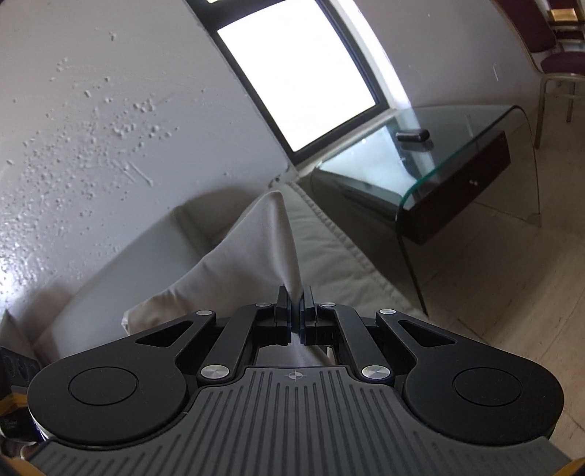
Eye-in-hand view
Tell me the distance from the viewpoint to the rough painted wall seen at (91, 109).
approximately 56.9cm
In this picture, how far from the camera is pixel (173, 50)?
approximately 58.9cm
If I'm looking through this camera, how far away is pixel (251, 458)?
approximately 3.6cm
